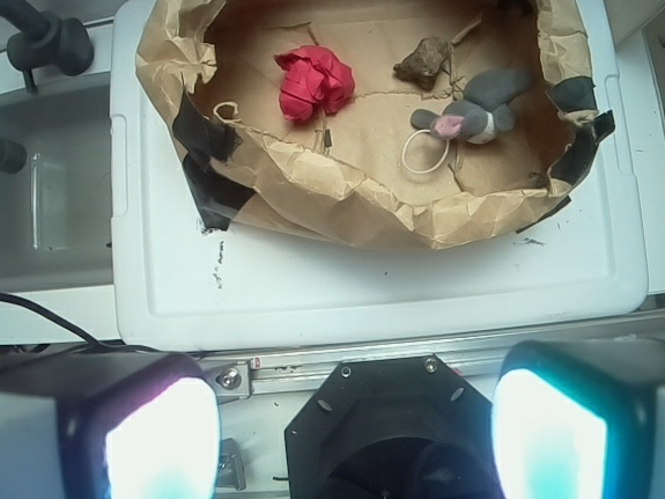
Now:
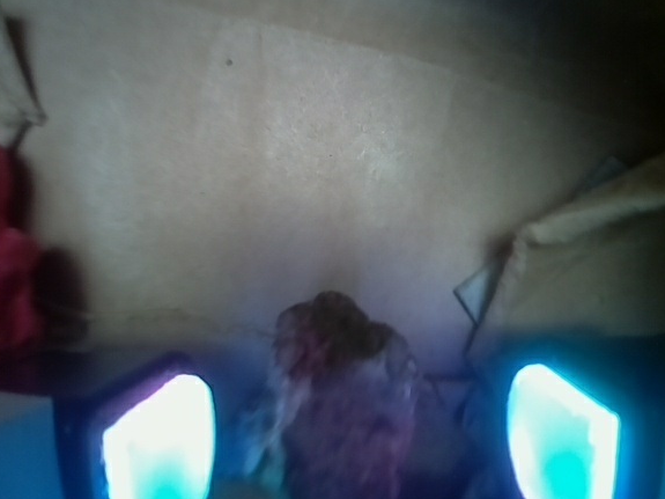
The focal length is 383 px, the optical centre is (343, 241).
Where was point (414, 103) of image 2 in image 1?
[417, 28]
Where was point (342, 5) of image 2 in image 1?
[393, 11]
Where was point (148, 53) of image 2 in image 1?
[350, 35]
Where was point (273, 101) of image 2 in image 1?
[383, 37]
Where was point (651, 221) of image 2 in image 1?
[489, 36]
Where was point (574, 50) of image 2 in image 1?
[453, 2]
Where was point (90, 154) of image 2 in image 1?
[343, 61]
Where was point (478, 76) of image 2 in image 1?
[430, 17]
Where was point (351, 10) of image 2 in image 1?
[395, 12]
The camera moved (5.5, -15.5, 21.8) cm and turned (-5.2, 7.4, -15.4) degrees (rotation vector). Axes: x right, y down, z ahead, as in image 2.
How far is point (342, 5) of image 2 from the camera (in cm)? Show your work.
Match in image 1: (393, 11)
Lens distortion: too large to triangulate
Estimated depth ≈ 7.4 cm
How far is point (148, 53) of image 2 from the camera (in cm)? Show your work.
Match in image 1: (350, 35)
Lens distortion: too large to triangulate
Estimated depth ≈ 7.3 cm
